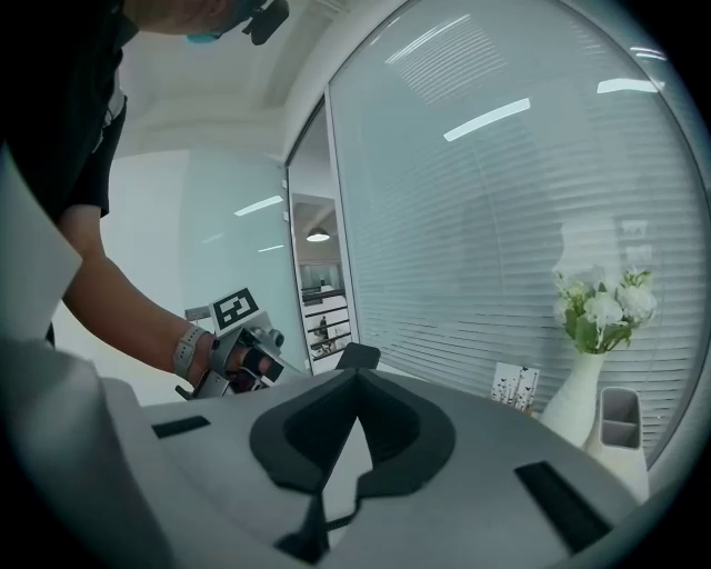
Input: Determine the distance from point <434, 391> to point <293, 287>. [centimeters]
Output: 158.7 centimeters or so.
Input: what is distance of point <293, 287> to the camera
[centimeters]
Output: Estimated at 152.3 centimeters.
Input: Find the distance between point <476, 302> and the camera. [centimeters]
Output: It's about 35.2 centimeters away.
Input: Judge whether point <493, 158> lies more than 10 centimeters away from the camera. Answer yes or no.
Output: Yes
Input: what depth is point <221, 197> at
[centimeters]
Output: Roughly 102.1 centimeters from the viewpoint.
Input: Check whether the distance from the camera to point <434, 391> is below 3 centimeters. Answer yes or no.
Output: No
